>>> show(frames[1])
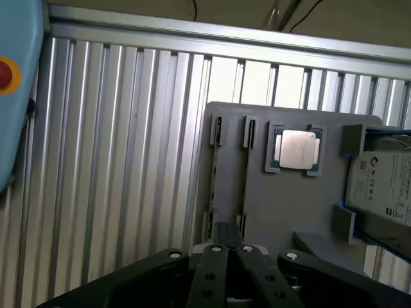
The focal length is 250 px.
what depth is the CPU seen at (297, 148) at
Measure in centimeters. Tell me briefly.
Close to 27.9 centimetres.
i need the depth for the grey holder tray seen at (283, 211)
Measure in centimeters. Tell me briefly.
Estimated at 29.6 centimetres.
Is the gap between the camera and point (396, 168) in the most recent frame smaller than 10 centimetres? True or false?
False
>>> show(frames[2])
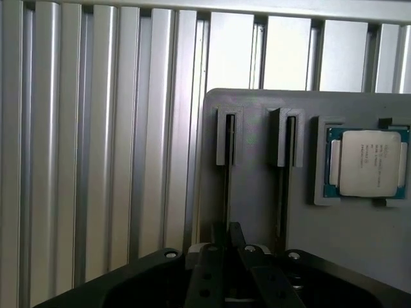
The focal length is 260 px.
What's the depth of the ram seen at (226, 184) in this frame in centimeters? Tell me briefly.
The camera is 16.6 centimetres from the ram seen at (226, 184).
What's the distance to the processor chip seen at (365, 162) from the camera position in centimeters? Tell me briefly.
Its depth is about 15.9 centimetres.
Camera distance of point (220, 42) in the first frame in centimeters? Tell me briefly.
I'd estimate 29.8 centimetres.
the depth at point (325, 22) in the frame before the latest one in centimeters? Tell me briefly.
Roughly 110.4 centimetres.
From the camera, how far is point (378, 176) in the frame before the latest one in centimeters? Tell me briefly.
Around 24.0 centimetres.
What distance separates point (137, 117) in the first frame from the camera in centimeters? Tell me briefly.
Depth: 29.9 centimetres.
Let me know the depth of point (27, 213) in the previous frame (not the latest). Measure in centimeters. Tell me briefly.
About 30.5 centimetres from the camera.
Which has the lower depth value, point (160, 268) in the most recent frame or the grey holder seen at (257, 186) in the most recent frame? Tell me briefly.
Point (160, 268) in the most recent frame, by the look of it.
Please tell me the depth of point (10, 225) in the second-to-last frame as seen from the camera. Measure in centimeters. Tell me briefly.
30.5 centimetres, roughly.
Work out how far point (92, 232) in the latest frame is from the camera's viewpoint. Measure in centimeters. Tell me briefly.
About 18.1 centimetres from the camera.
